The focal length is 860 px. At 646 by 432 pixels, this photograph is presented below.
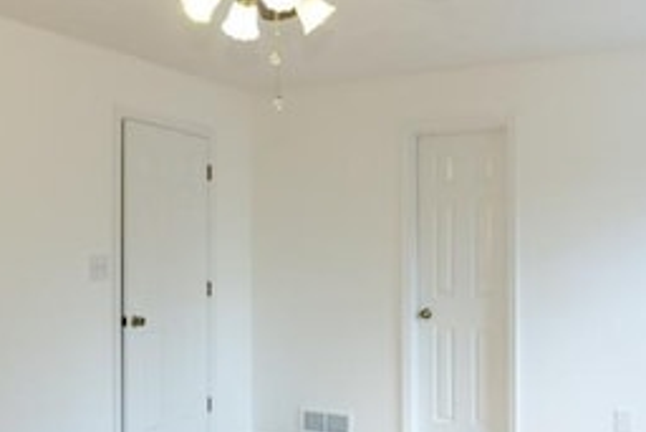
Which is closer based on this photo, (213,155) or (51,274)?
(51,274)

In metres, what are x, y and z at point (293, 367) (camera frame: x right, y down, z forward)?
(-0.20, 1.00, 5.68)

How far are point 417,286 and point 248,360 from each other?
4.16 ft

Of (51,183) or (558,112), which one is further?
(558,112)

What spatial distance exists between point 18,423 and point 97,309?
0.75 m

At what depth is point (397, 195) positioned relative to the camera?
539 centimetres

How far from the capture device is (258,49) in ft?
15.1

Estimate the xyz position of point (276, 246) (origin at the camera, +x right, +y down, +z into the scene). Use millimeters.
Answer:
(-325, 206, 5751)

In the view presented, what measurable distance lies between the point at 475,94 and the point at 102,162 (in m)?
2.19

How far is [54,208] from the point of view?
4171mm

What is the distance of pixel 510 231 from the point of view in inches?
199

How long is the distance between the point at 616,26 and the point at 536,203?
1081 mm

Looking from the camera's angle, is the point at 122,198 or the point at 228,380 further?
the point at 228,380

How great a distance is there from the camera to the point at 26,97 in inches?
159

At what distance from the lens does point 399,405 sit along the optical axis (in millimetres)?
5337

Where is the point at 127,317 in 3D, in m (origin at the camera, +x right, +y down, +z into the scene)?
(-1.08, 0.55, 4.62)

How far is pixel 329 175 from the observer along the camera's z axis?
560cm

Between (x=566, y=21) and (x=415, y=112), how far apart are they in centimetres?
132

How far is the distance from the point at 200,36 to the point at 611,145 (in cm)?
226

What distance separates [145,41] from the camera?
4.37 m

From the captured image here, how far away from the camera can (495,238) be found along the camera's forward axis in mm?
5185
